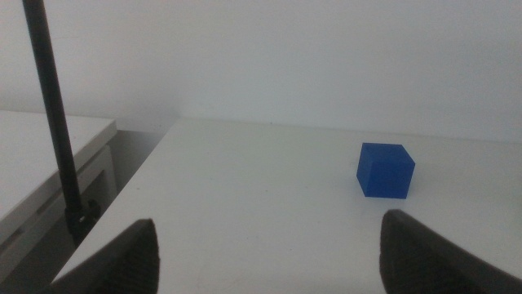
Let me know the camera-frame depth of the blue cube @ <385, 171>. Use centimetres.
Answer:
44.5 centimetres
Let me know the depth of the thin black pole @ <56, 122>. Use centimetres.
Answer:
44.1 centimetres
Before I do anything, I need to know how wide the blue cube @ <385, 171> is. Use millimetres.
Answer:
71 millimetres
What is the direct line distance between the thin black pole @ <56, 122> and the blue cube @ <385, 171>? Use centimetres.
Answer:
39.6 centimetres
